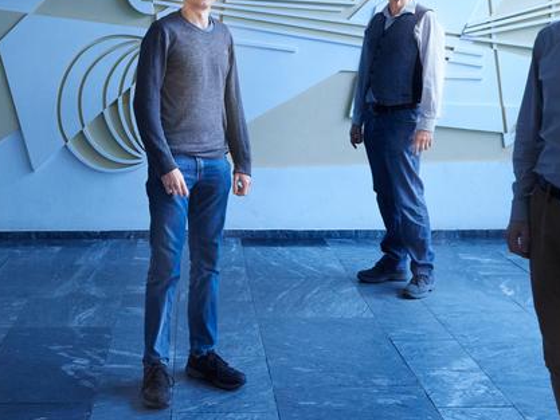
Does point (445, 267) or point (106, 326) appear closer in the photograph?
point (106, 326)

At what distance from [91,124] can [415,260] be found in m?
2.47

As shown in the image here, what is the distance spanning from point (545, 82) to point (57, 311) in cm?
288

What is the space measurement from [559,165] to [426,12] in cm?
259

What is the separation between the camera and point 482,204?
6.91 meters

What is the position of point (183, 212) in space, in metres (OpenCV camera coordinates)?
(-0.34, 0.01, 3.59)

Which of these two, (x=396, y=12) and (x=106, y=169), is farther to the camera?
(x=106, y=169)

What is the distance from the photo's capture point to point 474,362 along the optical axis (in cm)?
411

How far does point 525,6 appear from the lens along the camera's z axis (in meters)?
6.76

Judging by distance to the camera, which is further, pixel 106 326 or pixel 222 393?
pixel 106 326

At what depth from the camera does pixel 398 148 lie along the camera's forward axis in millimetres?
5200

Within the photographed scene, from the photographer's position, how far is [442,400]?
144 inches

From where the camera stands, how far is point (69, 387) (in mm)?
3753

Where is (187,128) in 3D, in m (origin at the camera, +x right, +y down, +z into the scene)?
(-0.33, -0.29, 3.58)

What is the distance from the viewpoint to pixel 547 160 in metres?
2.71

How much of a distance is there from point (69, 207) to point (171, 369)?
2981 millimetres

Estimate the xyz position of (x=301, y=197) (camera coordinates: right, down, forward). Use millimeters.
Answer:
(142, -81, 6836)

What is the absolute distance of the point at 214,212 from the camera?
370 cm

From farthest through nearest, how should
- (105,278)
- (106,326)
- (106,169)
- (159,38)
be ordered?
(106,169) → (105,278) → (106,326) → (159,38)

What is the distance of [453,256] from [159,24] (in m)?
3.24

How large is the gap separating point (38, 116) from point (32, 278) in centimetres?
143

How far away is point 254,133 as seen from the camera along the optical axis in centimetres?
671

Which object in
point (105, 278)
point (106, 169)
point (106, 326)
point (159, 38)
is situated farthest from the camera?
point (106, 169)
